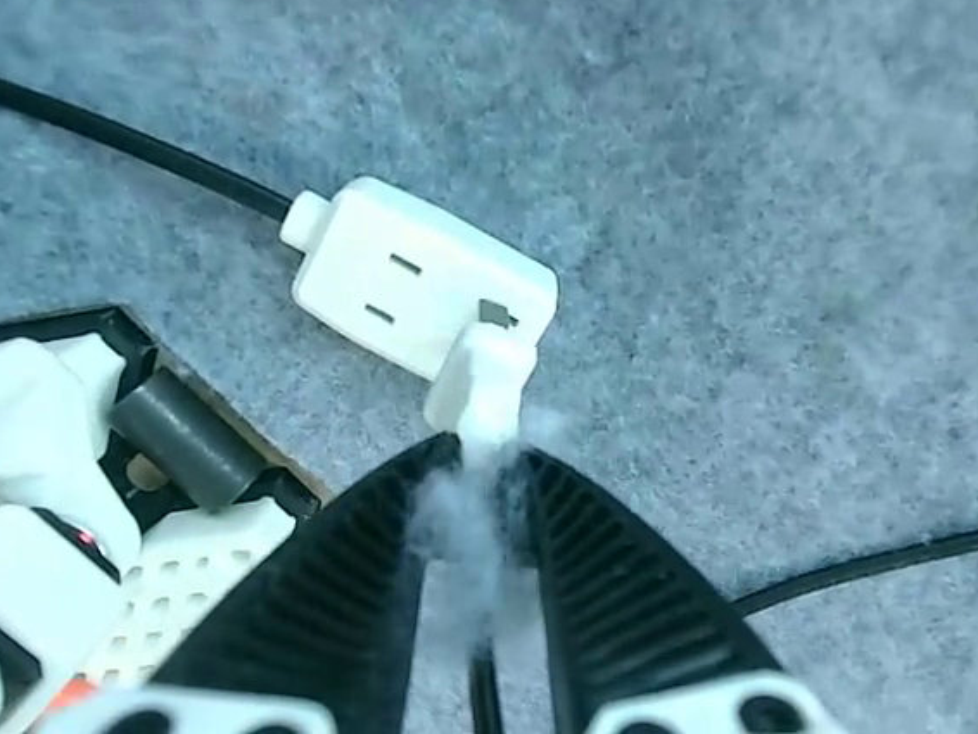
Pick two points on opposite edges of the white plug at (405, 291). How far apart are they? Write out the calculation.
Physical size: about 3.2 cm
Endpoints: (373, 352), (448, 213)
Size in the image = sqrt((448 - 373)^2 + (352 - 213)^2) = 158 px
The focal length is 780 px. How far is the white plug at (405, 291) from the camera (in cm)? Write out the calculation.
Depth = focal length * physical size / size in the image = 780 * 3.2 / 158 = 15.8 cm
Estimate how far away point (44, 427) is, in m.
0.155
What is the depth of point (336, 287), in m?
0.154
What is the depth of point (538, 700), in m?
0.210
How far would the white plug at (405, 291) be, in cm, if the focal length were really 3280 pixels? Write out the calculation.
Depth = focal length * physical size / size in the image = 3280 * 3.2 / 158 = 66.4 cm
